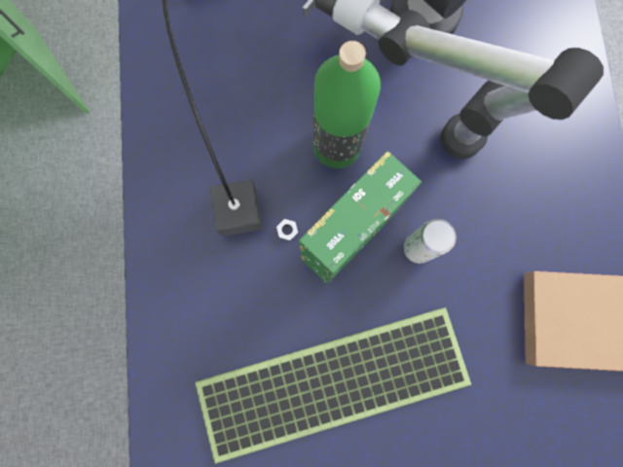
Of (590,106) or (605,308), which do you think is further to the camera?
(590,106)

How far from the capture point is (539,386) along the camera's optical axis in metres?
0.804

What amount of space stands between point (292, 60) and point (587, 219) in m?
0.603

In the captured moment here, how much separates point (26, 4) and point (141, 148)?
1.573m

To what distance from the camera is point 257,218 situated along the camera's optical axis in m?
0.786

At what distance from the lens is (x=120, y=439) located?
1.674 metres

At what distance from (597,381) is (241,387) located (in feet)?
1.939

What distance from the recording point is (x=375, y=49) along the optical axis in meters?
0.904

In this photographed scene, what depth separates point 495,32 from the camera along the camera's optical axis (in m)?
0.910

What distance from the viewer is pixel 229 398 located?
0.782 metres

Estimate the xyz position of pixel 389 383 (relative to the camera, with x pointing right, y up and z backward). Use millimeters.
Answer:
(128, -246, -787)

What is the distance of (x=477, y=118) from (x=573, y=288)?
0.327m

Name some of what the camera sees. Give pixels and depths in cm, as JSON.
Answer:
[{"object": "can", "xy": [429, 240], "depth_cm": 70.8}, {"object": "nut", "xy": [284, 224], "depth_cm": 83.0}]

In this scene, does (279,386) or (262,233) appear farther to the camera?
(262,233)

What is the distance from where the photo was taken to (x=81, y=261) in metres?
1.777

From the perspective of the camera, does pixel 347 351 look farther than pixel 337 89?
Yes

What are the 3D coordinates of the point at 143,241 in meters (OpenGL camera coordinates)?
(-0.293, -0.014, -0.841)

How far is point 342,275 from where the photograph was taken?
2.732 ft
